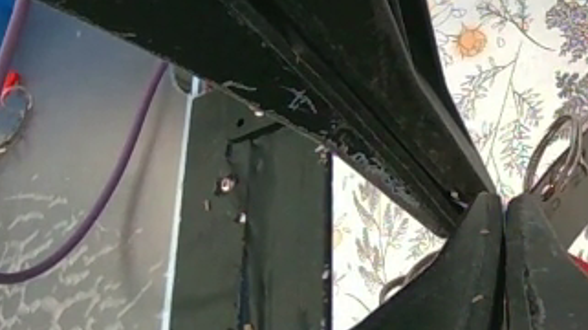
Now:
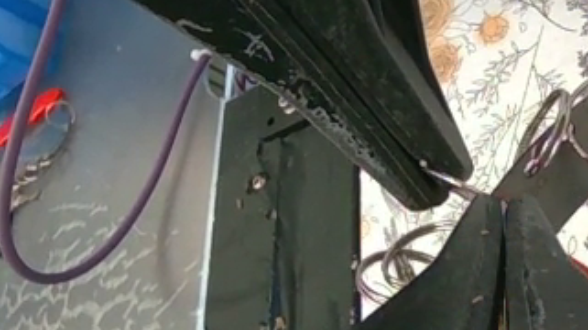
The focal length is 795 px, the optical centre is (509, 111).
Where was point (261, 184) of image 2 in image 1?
[229, 186]
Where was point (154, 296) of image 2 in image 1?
[117, 294]
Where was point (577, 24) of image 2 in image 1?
[556, 44]
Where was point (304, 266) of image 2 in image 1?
[274, 273]
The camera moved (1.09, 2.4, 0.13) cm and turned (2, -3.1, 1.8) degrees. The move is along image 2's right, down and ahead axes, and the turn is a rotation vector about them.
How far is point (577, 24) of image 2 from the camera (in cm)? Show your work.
Same point in image 1: (556, 44)
Lens distortion: small
With the camera's turn undone = (556, 44) rotated by (-2, 3.1, -1.8) degrees = (597, 70)
Disparity in y = 70 − 24 = 46 px
Pixels from centre = 70 − 111 = -41 px
Depth = (focal length × move down − pixels from centre × move ahead) / disparity = (795 × 2.4 − (-41) × 0.13) / 46 = (1908 − (-5.33)) / 46 = 1913.33 / 46 = 41.6 cm
